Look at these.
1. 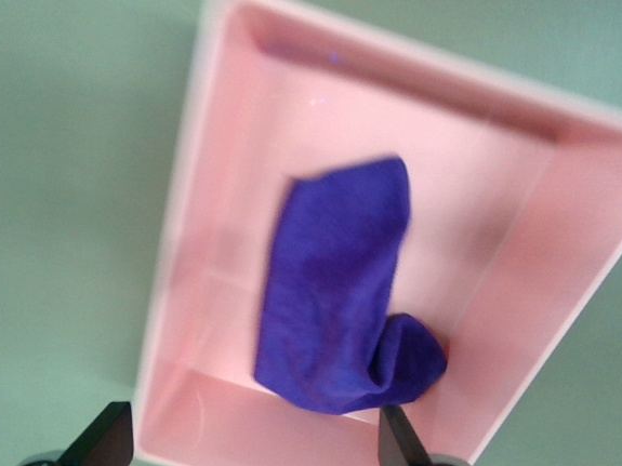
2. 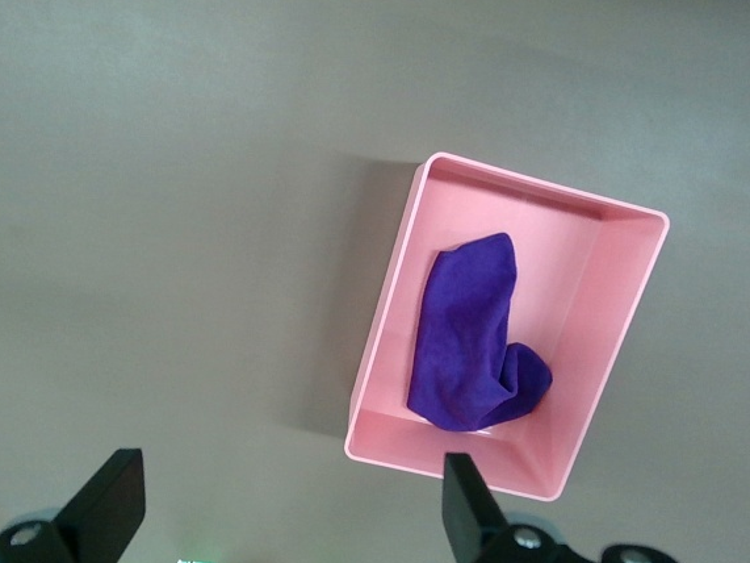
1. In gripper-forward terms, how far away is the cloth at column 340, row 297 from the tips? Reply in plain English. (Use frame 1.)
168mm or so.
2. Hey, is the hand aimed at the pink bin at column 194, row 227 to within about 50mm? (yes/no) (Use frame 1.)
No.
